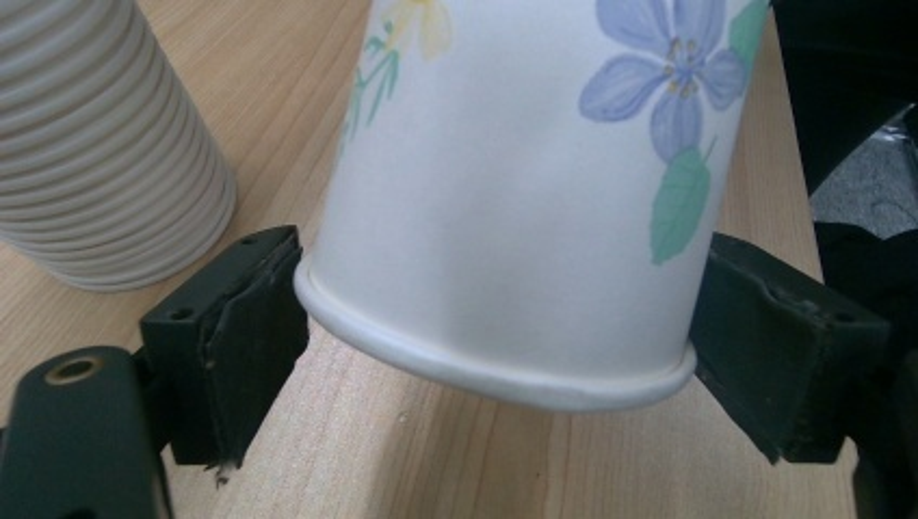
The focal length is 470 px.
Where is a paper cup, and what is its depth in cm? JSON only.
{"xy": [501, 267], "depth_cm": 6.2}
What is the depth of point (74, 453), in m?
0.051
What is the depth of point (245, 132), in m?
0.205
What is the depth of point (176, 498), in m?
0.129
